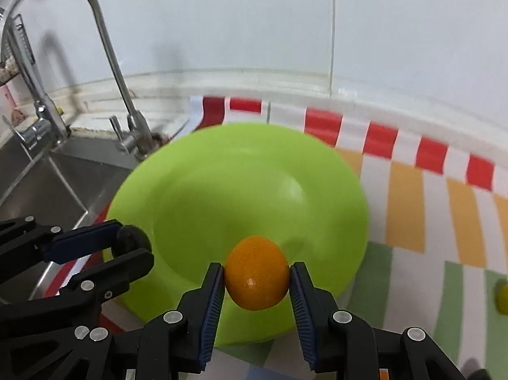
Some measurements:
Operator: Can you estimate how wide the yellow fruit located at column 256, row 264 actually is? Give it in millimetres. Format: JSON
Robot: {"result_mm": 31}
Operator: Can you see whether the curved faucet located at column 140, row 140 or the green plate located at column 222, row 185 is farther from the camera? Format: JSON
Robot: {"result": "curved faucet"}
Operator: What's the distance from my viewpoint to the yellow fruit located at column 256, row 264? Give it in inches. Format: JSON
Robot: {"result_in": 4.5}
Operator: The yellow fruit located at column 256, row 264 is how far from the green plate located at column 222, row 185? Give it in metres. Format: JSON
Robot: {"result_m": 0.128}
